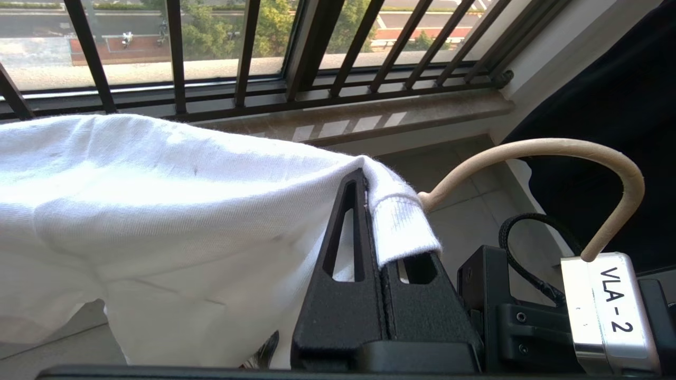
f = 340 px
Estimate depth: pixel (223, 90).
32.0in

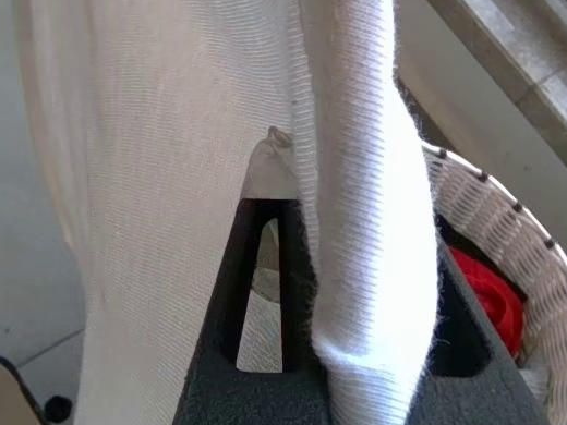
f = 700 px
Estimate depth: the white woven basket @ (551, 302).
23.1in

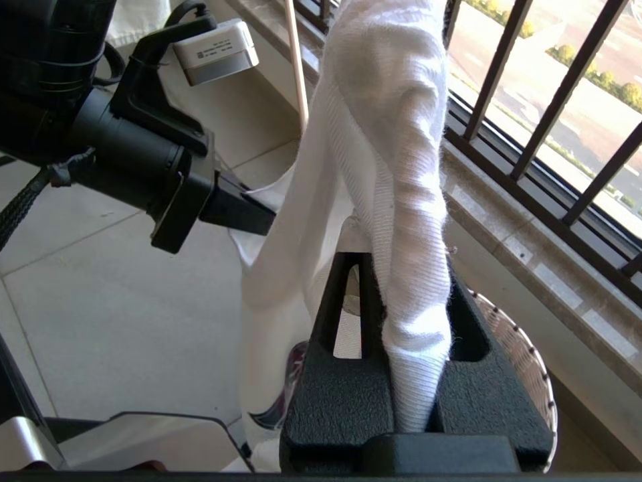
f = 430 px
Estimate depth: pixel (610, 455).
30.4in

